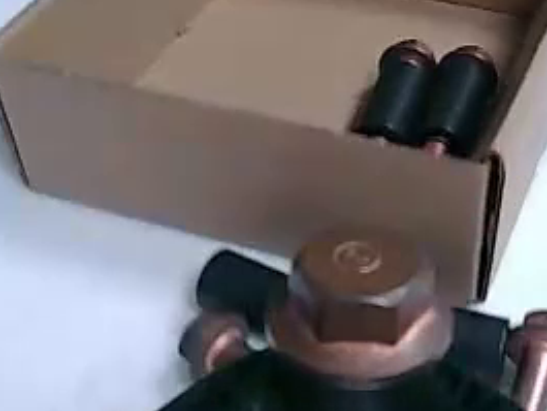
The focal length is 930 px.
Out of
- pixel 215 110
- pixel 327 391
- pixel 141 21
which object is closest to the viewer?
pixel 327 391

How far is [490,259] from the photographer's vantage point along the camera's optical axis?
25.2 centimetres

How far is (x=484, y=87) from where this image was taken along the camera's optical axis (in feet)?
1.021

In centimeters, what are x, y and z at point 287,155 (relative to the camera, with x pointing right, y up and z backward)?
(0.4, 1.3, -25.2)

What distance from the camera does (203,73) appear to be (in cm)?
36.3

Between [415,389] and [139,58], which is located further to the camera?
[139,58]

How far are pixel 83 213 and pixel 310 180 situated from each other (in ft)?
0.270

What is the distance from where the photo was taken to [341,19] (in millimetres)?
382

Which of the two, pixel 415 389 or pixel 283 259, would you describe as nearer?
pixel 415 389

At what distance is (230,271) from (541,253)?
93 mm

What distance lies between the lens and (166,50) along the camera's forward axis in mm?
377

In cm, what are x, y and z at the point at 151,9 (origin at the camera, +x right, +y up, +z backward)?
(-4.5, 7.4, -36.4)

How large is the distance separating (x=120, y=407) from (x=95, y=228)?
0.069 meters

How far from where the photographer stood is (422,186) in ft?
0.795

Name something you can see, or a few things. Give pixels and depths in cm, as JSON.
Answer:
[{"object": "cardboard box", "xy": [226, 151], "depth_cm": 26.0}, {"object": "copper bolt", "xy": [358, 300], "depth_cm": 11.2}]

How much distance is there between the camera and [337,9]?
1.272 ft

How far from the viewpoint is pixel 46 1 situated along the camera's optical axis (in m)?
0.307

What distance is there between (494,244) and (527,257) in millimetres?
29
